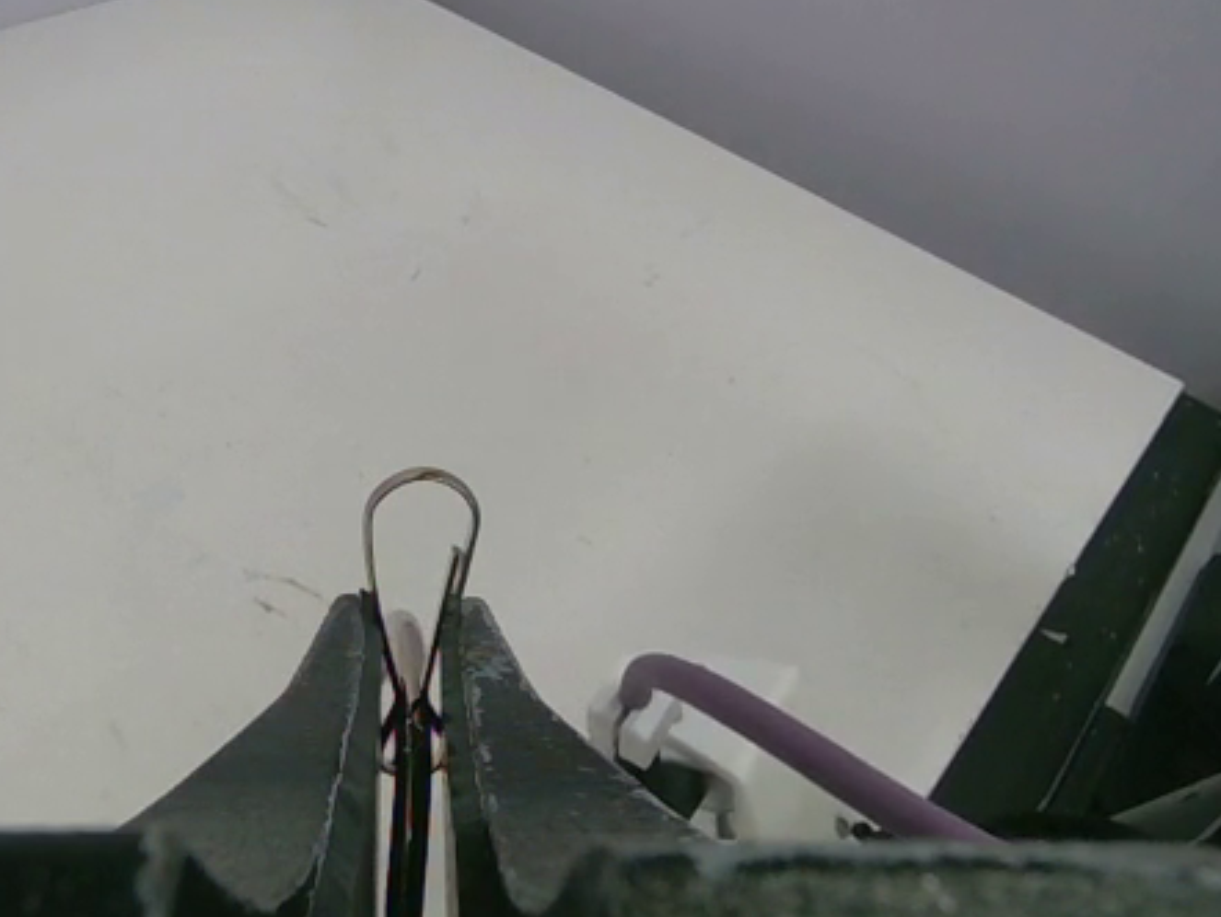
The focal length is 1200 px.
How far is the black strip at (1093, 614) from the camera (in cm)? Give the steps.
Real span ≈ 3.7 cm
Edge pixels: (1058, 593), (1133, 639)
Span in pixels = √((1133 - 1058)² + (639 - 593)²) = 88 px
Distance = focal length · real span / span in pixels = 1200 · 3.7 / 88 = 50.5 cm
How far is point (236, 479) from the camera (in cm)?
51.6
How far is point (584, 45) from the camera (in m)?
0.91
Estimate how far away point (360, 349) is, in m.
0.59
